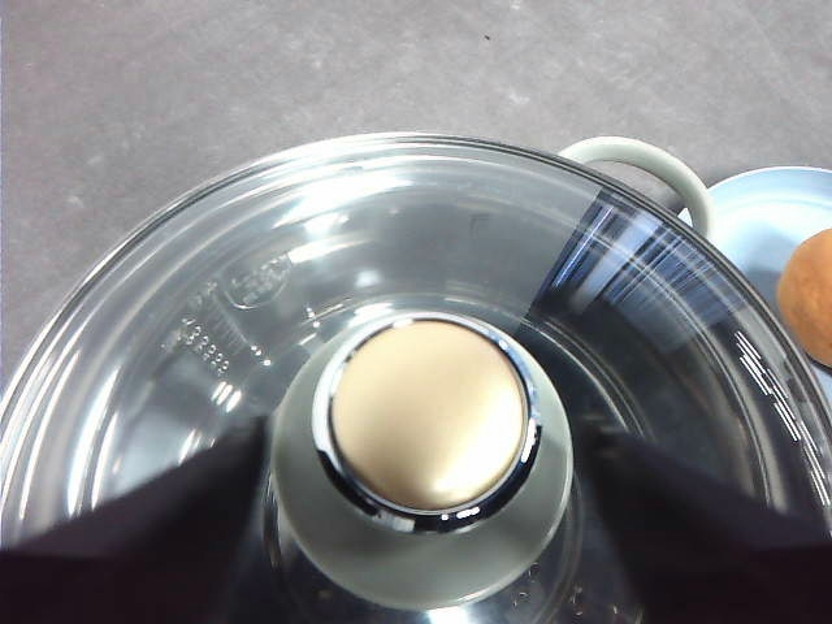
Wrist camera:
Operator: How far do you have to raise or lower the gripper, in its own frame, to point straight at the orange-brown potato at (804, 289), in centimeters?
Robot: Down 2.4 centimeters
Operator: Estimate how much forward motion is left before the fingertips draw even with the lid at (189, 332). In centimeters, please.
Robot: 7.2 centimeters
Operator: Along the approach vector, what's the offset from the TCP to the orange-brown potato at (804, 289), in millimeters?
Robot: 176 millimeters
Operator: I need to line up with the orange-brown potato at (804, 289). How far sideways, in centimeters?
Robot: Right 19.5 centimeters
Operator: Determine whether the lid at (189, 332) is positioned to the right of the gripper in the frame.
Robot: Nope
